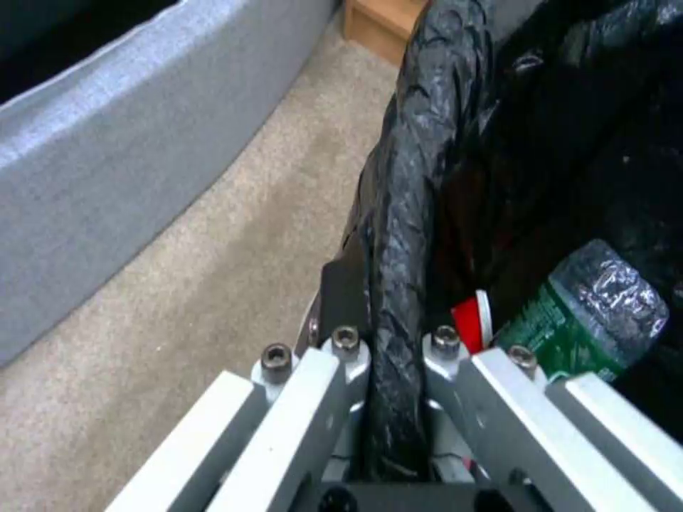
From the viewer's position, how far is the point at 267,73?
1.712ft

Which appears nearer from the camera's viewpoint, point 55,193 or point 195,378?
point 55,193

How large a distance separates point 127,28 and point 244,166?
8.17 inches

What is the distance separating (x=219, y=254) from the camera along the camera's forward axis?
0.468m

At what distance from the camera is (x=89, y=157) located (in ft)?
1.104

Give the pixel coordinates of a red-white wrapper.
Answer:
[472, 323]

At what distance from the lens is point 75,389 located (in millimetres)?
380

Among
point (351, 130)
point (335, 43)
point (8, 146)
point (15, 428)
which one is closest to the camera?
point (8, 146)

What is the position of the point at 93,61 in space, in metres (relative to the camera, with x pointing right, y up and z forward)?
(-0.241, 0.140, 0.330)

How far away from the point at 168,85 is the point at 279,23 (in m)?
0.202

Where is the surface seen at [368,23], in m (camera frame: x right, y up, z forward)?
(0.048, 0.330, 0.661)

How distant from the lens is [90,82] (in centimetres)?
32.5

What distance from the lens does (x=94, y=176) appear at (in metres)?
0.348

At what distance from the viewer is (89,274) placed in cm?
40.3

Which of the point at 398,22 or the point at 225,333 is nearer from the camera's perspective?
the point at 225,333

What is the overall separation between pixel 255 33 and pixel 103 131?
0.216 meters

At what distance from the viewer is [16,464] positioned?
0.347 meters

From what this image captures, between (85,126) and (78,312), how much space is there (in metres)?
0.187
